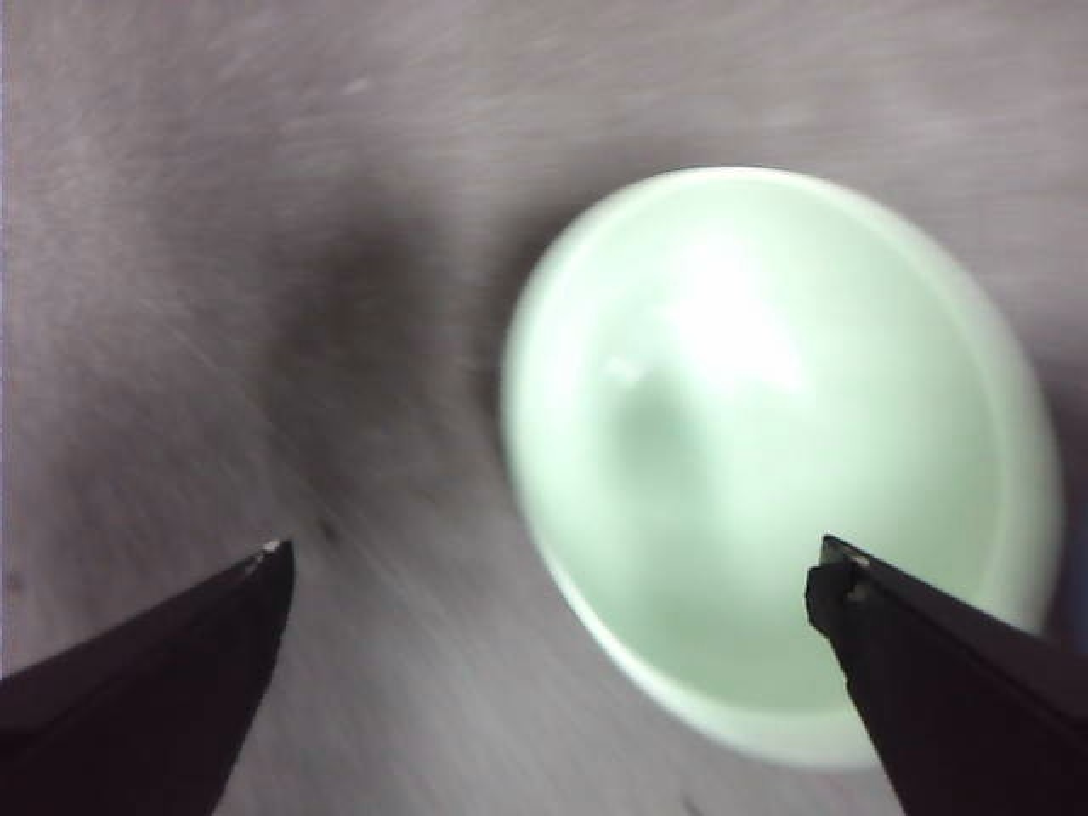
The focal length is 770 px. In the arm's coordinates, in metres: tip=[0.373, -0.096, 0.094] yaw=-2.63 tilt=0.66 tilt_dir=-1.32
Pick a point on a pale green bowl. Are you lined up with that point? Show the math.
Pale green bowl: at (753, 369)
Where the gripper would land if lowered straight down: (493, 590)
Gap right in the picture: about 0.081 m
Gap up in the picture: about 0.068 m
Picture right, in the arm's axes = (cos(yaw), sin(yaw)) = (cos(-2.63), sin(-2.63)) = (-0.872, -0.490)
Picture up, in the arm's axes = (-sin(yaw), cos(yaw)) = (0.490, -0.872)
Move = gap right * picture right + gap up * picture up = 0.081 * (-0.872, -0.490) + 0.068 * (0.490, -0.872) = (-0.037, -0.099) m
New position = tip + move = (0.373, -0.096) + (-0.037, -0.099) = (0.336, -0.195) m
Length of the move = sqrt((-0.037)^2 + (-0.099)^2) = 0.106 m
Lined up (within 0.02 m)? 0.106 >= 0.02, so no
